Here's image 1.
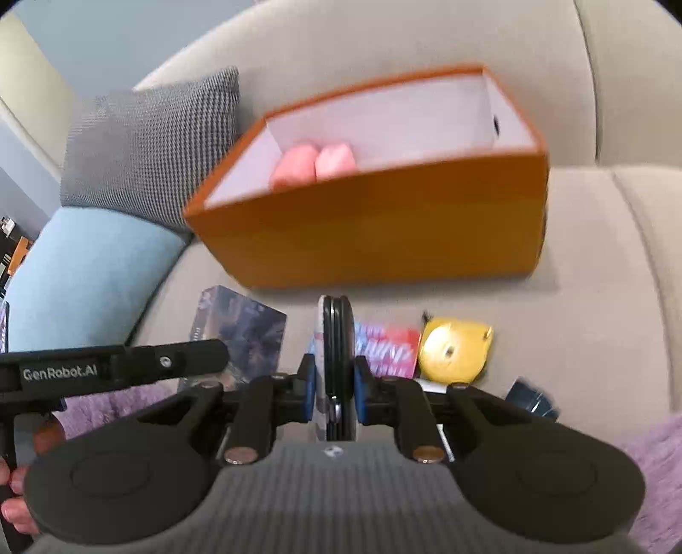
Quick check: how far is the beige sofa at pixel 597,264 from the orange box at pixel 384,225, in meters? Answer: 0.224
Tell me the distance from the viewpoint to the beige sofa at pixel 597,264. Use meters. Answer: 0.257
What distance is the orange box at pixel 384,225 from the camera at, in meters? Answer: 0.265
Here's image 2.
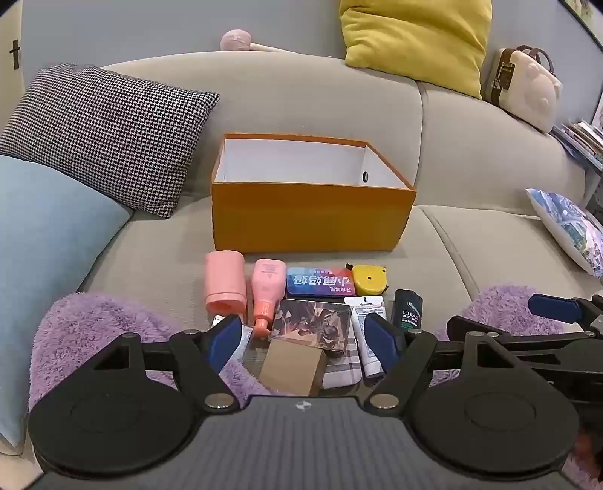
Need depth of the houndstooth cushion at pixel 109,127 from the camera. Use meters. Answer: 0.342
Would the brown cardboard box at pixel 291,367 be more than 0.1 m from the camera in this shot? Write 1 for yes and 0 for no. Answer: 1
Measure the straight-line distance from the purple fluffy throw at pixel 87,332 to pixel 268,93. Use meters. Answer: 0.465
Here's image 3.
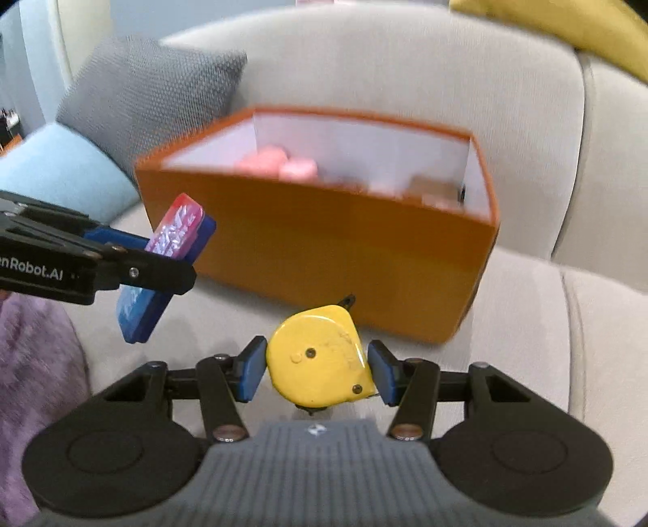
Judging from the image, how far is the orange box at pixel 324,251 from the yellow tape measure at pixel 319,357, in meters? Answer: 0.101
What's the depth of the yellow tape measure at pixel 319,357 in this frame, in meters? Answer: 0.125
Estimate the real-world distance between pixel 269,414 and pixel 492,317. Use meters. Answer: 0.202
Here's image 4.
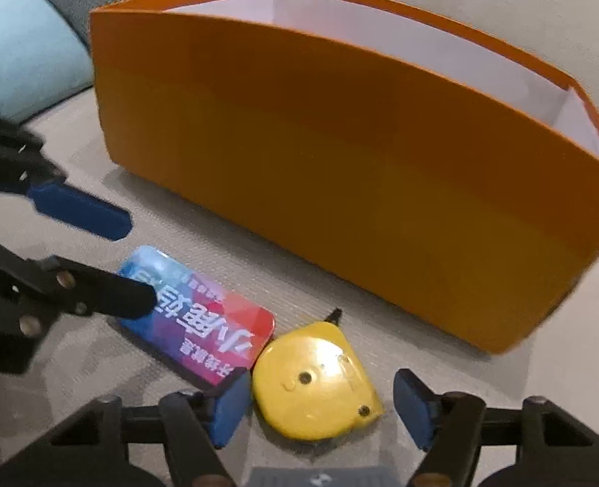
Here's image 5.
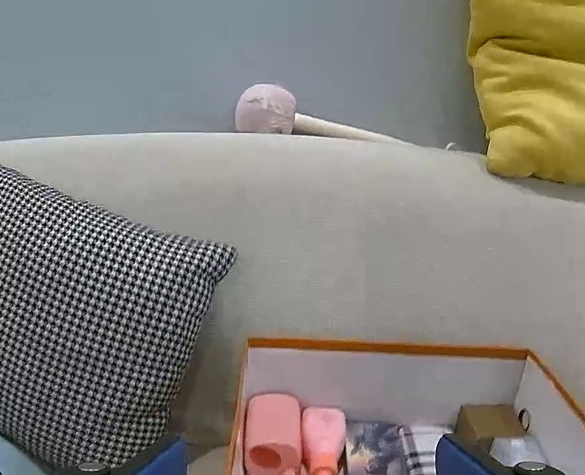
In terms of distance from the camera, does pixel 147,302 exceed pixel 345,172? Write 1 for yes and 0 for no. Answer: 0
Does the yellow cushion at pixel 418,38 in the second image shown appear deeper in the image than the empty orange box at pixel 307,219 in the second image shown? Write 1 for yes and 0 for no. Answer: 1
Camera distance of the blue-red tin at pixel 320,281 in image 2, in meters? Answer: 0.370
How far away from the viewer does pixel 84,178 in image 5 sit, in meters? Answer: 0.476
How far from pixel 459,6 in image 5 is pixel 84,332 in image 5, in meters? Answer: 0.585
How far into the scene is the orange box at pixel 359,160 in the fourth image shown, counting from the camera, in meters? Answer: 0.155
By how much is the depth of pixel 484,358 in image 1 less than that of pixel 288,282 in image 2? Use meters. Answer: 0.130
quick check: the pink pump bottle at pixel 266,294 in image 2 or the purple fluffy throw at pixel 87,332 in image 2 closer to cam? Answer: purple fluffy throw
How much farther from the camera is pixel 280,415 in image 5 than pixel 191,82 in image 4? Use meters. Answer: 0.253
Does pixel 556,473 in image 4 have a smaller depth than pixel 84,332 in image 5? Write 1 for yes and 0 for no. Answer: 1
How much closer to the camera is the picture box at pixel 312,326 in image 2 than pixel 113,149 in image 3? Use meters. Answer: 0.086
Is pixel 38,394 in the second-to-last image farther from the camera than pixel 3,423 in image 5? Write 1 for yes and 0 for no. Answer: 0
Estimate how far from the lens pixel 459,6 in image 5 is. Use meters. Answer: 0.588
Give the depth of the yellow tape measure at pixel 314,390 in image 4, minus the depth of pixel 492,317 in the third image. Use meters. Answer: -0.095
